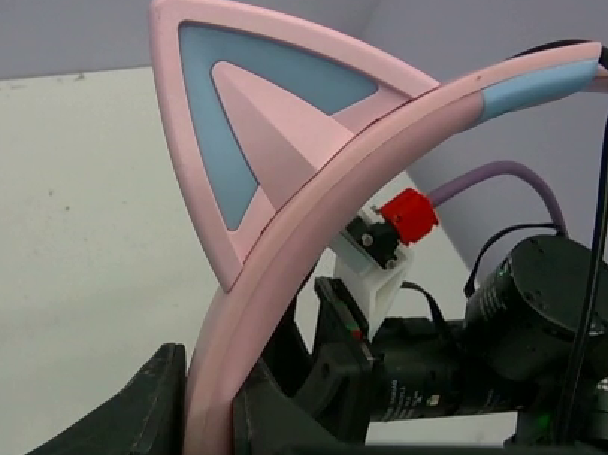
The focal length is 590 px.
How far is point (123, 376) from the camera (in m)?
0.62
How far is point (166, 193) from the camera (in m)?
0.75
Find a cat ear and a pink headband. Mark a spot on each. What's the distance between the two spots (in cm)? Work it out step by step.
Cat ear: pixel (265, 91), depth: about 10.2 cm
Pink headband: pixel (292, 120), depth: about 10.2 cm
Difference in the image plane: about 0.7 cm
Depth difference = 10.2 - 10.2 = 0.0 cm
Straight-line distance = sqrt(difference in the image plane^2 + depth difference^2) = sqrt(0.7^2 + 0.0^2) = 0.7 cm
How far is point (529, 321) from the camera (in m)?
0.27
